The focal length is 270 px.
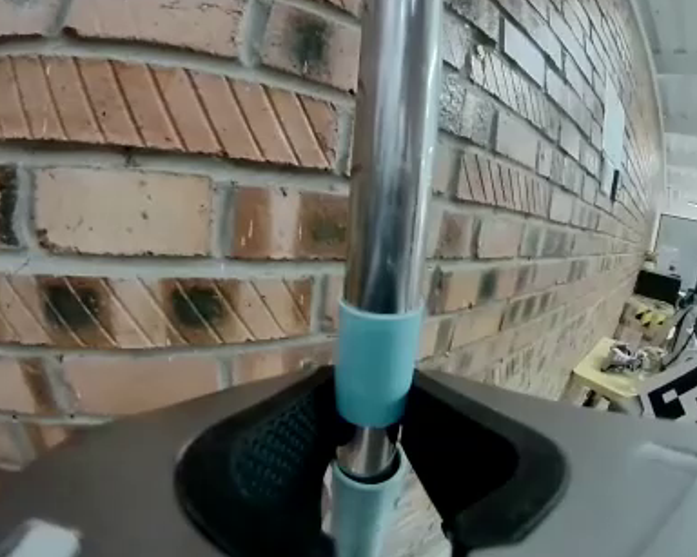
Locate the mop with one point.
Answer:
[389, 113]

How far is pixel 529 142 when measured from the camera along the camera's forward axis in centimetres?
28.8

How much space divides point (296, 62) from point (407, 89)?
5.40 inches

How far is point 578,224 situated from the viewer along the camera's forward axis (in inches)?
18.05

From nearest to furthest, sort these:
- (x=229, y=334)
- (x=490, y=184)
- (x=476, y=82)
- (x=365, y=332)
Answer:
1. (x=365, y=332)
2. (x=229, y=334)
3. (x=476, y=82)
4. (x=490, y=184)

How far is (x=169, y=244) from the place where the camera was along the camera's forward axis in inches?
5.89

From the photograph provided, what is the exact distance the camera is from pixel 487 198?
0.274 meters

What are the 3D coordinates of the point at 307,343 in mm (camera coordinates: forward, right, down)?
(221, -33, 53)

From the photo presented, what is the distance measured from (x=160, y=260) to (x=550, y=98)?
0.506 m

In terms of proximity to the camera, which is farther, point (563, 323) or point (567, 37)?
point (563, 323)

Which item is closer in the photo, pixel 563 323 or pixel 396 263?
pixel 396 263

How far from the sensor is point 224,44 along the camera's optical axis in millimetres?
120

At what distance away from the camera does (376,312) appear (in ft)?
0.245

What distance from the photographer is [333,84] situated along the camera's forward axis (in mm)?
159

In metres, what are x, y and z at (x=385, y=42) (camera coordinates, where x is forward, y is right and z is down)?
(0.052, 0.009, -0.058)

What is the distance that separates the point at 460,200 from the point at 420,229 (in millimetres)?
217

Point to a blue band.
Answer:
(374, 363)

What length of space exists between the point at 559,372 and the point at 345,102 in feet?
3.266

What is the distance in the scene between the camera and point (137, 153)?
0.123m
